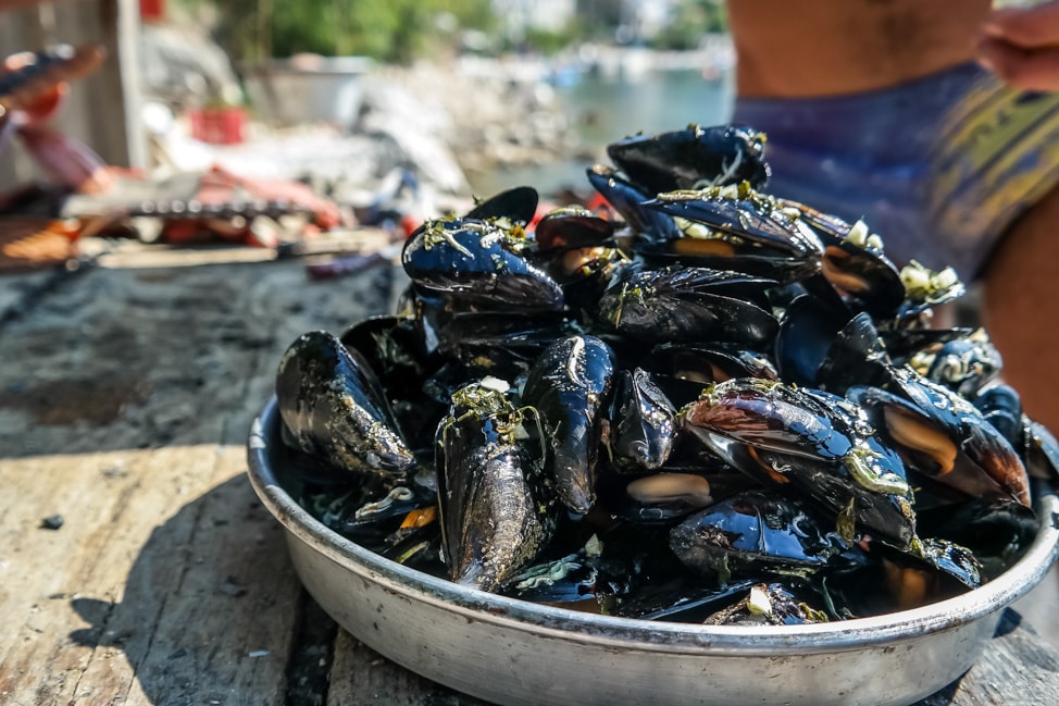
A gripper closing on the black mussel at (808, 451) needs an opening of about 0.030 metres.
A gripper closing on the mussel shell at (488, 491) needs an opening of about 0.032 metres.
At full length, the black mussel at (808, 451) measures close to 0.071 metres.
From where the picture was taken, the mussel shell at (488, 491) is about 0.330 metres away.
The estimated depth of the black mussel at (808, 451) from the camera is 0.328 metres.
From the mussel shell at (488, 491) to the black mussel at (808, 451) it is 0.093 metres.
